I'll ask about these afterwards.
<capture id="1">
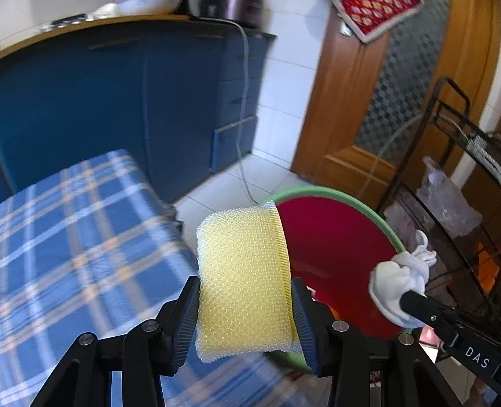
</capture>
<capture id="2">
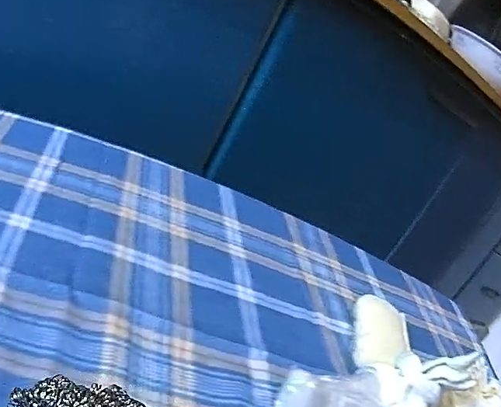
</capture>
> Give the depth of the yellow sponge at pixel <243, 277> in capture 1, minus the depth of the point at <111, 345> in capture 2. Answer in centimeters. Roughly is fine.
-10cm
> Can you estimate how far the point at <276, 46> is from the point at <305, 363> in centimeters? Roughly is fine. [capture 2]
Around 41cm
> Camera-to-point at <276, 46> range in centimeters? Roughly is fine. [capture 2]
Around 58cm
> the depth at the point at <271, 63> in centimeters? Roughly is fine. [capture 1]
Around 107cm
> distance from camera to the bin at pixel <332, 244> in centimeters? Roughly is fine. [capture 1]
Around 37cm
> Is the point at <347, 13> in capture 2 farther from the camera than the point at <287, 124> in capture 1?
No
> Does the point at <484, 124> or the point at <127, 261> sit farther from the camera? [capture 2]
The point at <484, 124>
